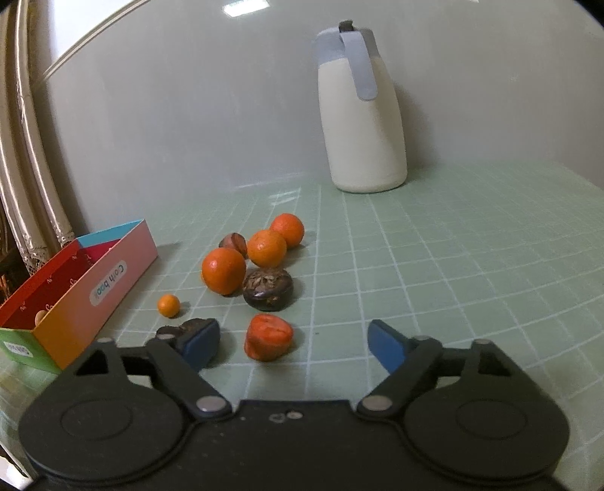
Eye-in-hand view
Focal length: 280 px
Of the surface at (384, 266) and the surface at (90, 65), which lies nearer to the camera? the surface at (384, 266)
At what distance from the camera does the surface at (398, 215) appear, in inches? 12.8 inches
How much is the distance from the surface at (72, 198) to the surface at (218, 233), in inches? 24.8 inches
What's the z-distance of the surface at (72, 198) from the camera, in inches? 25.2 inches
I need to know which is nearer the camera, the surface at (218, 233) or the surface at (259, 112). the surface at (218, 233)
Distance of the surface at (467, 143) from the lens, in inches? 17.8 inches
